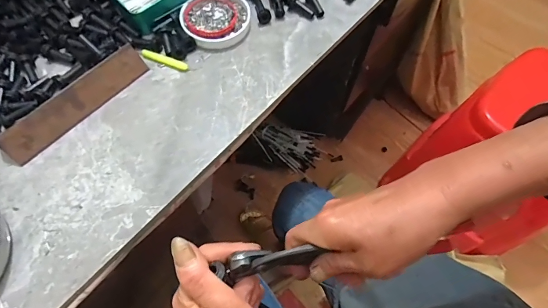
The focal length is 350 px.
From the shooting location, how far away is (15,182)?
373 mm

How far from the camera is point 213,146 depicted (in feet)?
1.299

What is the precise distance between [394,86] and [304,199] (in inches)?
34.97

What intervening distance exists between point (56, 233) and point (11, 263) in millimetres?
49

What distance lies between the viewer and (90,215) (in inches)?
13.97

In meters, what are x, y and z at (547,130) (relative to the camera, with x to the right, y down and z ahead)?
(0.175, -0.014, 0.233)

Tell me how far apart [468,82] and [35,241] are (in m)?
1.509

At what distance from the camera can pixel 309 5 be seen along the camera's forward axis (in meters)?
0.497

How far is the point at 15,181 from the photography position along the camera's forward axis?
0.373 metres

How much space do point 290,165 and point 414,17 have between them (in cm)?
59.9

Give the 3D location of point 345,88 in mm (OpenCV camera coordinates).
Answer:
(190, -173, 962)

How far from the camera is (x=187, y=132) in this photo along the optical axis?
0.403 m

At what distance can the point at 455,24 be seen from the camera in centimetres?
107.8

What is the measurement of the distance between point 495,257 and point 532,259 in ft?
0.625

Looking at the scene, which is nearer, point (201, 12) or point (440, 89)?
point (201, 12)

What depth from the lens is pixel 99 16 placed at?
473 mm

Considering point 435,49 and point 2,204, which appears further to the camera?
point 435,49

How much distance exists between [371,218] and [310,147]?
3.281 feet

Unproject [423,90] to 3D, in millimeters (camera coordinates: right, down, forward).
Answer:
(532, -222, 1297)

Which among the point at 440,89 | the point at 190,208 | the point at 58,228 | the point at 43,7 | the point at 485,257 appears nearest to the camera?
the point at 58,228

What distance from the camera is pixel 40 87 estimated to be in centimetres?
41.5

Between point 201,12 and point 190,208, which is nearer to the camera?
point 201,12

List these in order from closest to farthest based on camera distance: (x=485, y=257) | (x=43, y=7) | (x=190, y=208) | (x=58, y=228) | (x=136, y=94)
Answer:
(x=58, y=228), (x=136, y=94), (x=43, y=7), (x=190, y=208), (x=485, y=257)
